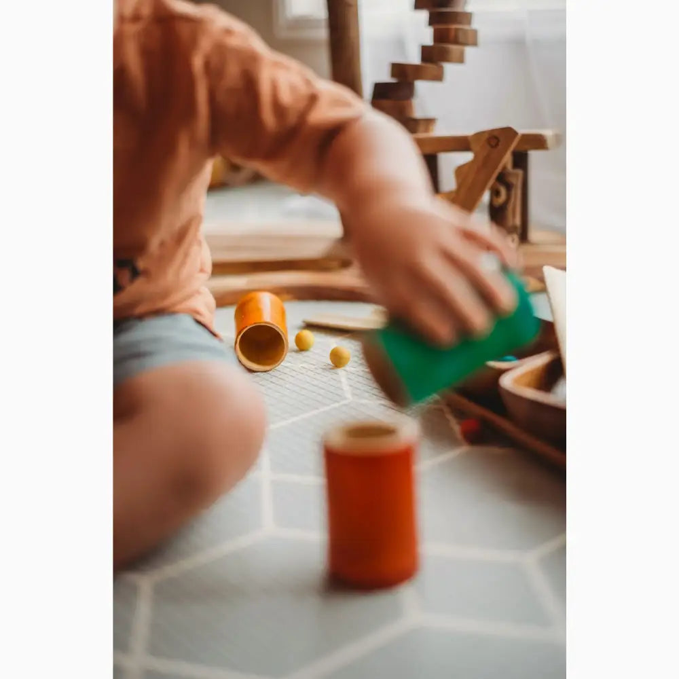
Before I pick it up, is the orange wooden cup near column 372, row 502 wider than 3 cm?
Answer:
yep
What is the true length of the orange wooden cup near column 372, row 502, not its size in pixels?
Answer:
approximately 10.0 cm
